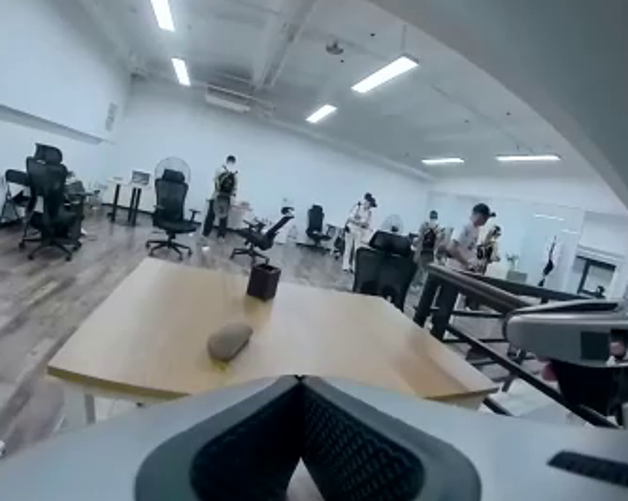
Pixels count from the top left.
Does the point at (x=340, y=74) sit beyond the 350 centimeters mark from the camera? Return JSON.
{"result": true}
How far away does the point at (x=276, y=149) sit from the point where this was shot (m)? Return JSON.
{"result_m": 6.070}
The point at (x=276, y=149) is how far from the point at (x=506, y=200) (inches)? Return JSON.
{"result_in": 203.8}
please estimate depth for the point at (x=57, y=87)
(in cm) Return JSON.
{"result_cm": 262.2}
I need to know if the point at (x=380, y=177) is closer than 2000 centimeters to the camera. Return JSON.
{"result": true}
